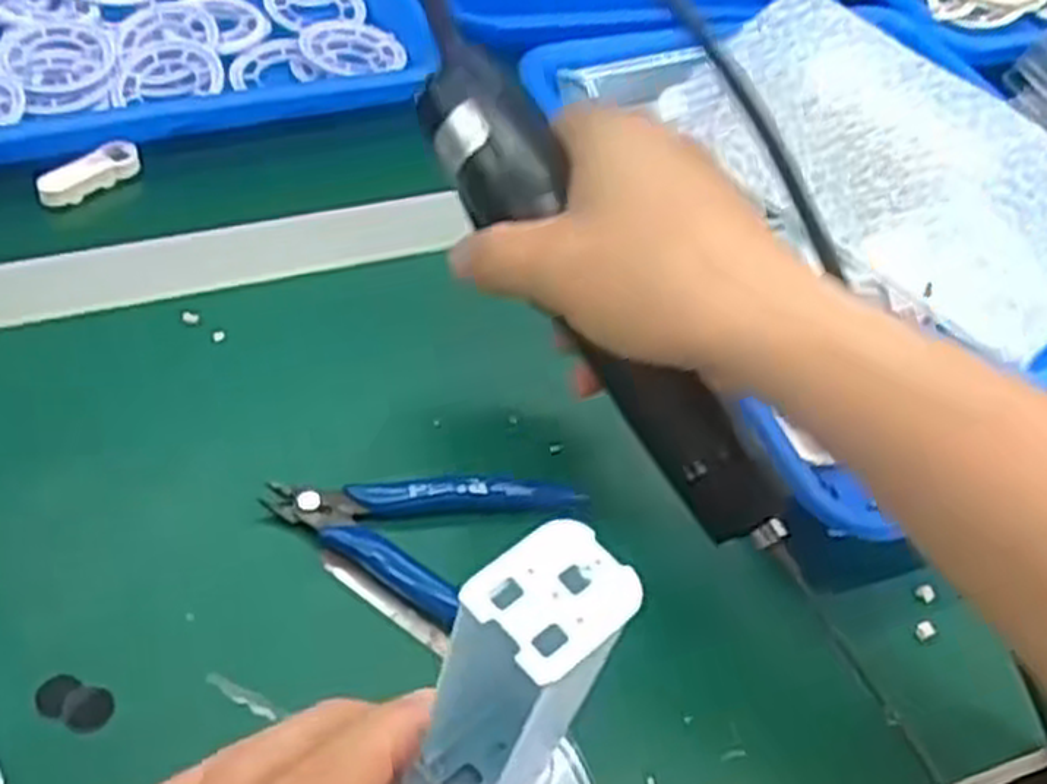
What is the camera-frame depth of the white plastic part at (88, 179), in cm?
53.3
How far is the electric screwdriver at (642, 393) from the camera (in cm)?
39.4
